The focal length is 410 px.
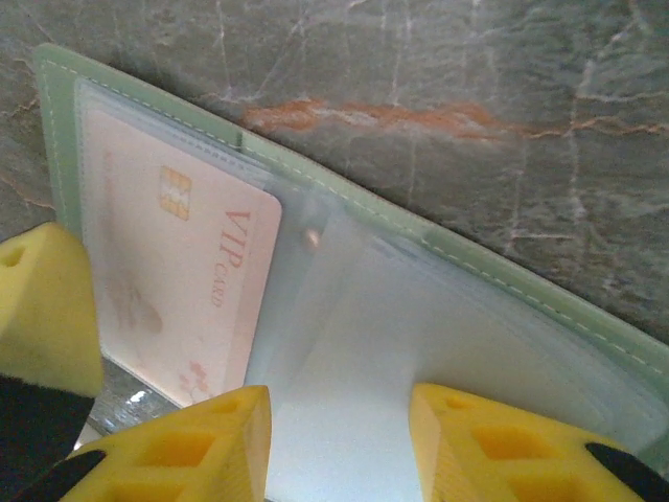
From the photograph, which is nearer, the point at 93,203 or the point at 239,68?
the point at 239,68

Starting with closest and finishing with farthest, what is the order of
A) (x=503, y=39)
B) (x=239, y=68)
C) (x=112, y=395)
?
(x=503, y=39) < (x=239, y=68) < (x=112, y=395)

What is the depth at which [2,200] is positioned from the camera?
0.506 ft

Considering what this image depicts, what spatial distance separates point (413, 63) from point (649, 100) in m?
0.035

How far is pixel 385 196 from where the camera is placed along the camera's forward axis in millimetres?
81

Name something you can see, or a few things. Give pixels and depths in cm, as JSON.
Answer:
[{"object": "wallet", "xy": [314, 174], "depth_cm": 8.3}, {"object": "gold chip", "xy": [175, 194], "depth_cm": 9.6}]

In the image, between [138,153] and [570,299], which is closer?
[570,299]

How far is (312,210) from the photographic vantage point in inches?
3.35

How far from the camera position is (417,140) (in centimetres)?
7.4

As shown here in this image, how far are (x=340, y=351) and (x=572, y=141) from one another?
2.55 inches

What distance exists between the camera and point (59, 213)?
125 millimetres

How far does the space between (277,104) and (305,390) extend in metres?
0.072

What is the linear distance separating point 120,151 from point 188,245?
0.028 metres

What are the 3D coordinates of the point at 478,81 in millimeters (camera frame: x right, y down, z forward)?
(23, -27, 66)

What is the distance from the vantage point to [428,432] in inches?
3.14

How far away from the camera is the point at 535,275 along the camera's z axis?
7.2cm

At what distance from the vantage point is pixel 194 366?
4.86 inches

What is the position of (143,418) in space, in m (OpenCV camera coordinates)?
(-0.082, 0.072, 0.171)
